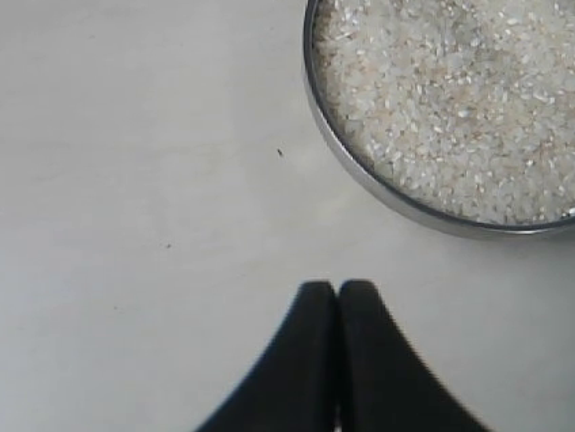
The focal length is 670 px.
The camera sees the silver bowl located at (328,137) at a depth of 229 millimeters.
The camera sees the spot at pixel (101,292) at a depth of 272 millimeters.
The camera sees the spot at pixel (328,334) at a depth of 96 millimeters.
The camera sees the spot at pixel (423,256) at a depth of 279 millimeters.
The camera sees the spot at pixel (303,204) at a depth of 283 millimeters.
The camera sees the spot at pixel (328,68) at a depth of 236 millimeters.
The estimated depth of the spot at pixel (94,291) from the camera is 272 millimeters.
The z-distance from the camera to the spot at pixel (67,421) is 260 millimeters.
